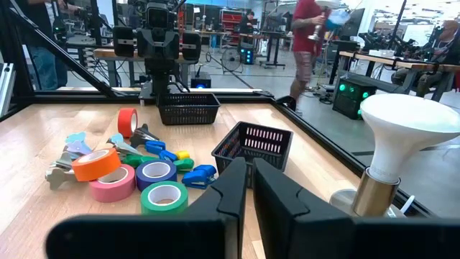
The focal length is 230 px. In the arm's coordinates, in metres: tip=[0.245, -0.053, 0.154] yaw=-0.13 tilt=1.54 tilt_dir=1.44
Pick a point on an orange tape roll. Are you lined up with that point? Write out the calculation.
Orange tape roll: pixel (99, 162)
Going straight down, the gripper lands: below the image
Offset right in the image ≈ -0.185 m
Offset up in the image ≈ 0.187 m
Image right, in the arm's axes = (cos(yaw), sin(yaw)) = (cos(-0.13), sin(-0.13)) = (0.992, -0.130)
Image up, in the arm's axes = (-sin(yaw), cos(yaw)) = (0.130, 0.992)
Move = offset right × image right + offset up × image up = -0.185 × (0.992, -0.130) + 0.187 × (0.130, 0.992) = (-0.159, 0.210) m
Target = tip + move = (0.245, -0.053) + (-0.159, 0.210) = (0.086, 0.157) m
Length of the move = √((-0.159)² + 0.210²) = 0.263 m
Lined up (within 0.02 m)? 0.263 ≥ 0.02, so no
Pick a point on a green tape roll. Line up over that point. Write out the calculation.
Green tape roll: pixel (168, 190)
Going straight down, the gripper lands: below the image
Offset right in the image ≈ -0.086 m
Offset up in the image ≈ 0.171 m
Image right, in the arm's axes = (cos(yaw), sin(yaw)) = (cos(-0.13), sin(-0.13)) = (0.992, -0.130)
Image up, in the arm's axes = (-sin(yaw), cos(yaw)) = (0.130, 0.992)
Move = offset right × image right + offset up × image up = -0.086 × (0.992, -0.130) + 0.171 × (0.130, 0.992) = (-0.063, 0.181) m
Target = tip + move = (0.245, -0.053) + (-0.063, 0.181) = (0.182, 0.128) m
Length of the move = √((-0.063)² + 0.181²) = 0.192 m
Lined up before moving (within 0.02 m)? 0.192 ≥ 0.02, so no
